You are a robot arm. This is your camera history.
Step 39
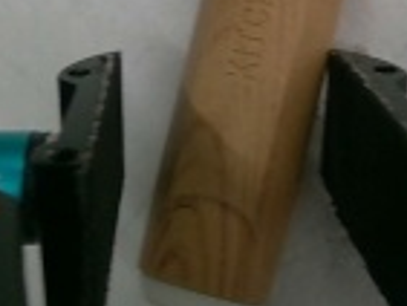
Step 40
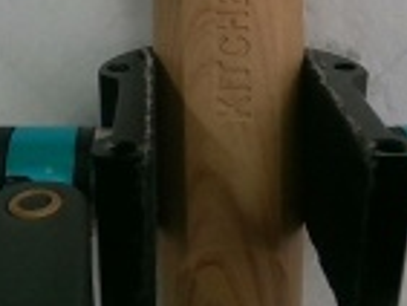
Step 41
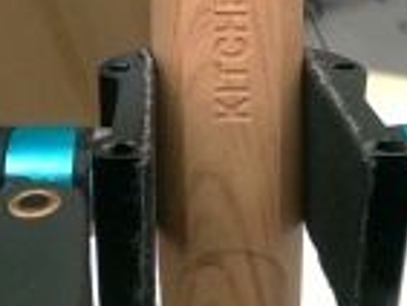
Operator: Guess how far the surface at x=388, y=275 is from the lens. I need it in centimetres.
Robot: 7.4
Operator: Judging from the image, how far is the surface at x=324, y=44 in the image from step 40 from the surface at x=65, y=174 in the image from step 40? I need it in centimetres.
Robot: 5.5
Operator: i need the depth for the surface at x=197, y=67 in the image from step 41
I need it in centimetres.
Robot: 8.2
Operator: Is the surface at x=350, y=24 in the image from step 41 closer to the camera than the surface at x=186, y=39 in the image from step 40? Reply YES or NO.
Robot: NO.
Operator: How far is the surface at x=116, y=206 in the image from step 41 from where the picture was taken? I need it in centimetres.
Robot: 6.7
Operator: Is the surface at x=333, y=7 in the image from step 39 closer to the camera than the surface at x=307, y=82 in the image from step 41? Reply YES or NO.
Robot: NO.
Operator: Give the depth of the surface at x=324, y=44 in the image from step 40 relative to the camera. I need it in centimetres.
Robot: 10.8
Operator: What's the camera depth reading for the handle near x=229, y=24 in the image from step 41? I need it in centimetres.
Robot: 8.1
